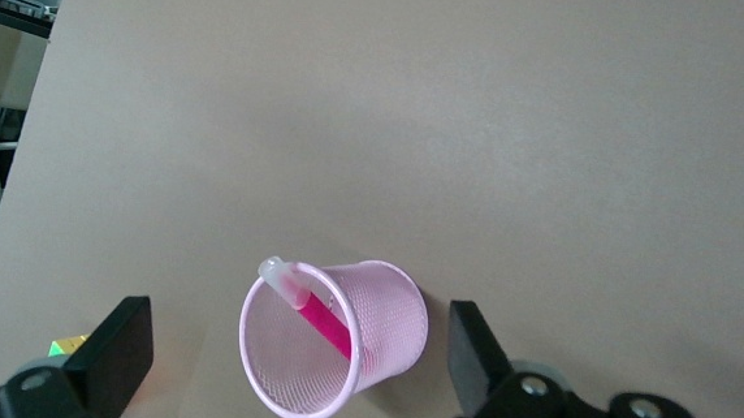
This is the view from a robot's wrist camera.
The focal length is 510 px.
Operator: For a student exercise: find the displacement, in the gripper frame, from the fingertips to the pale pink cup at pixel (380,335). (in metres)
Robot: right: 0.040 metres, down: 0.070 metres, forward: 0.137 metres
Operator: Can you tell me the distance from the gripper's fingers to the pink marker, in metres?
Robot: about 0.184 metres
